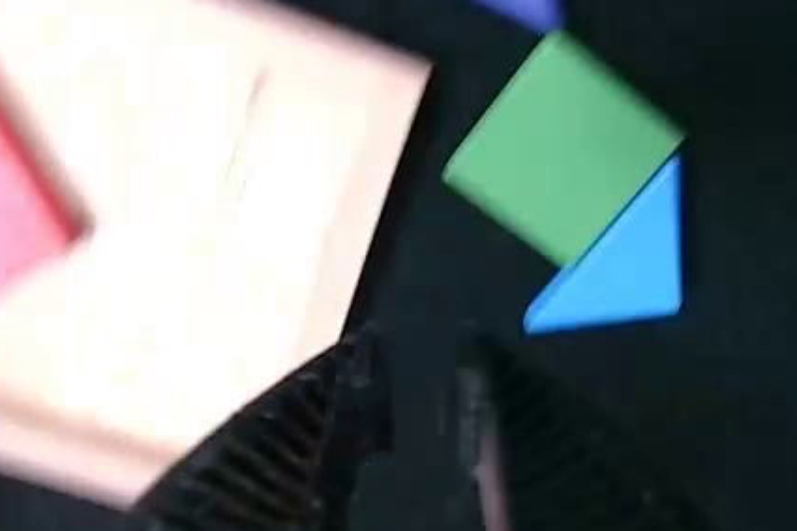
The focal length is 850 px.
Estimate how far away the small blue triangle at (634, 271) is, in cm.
20.3
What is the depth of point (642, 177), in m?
0.185
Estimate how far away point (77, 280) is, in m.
0.202
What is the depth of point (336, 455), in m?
0.108
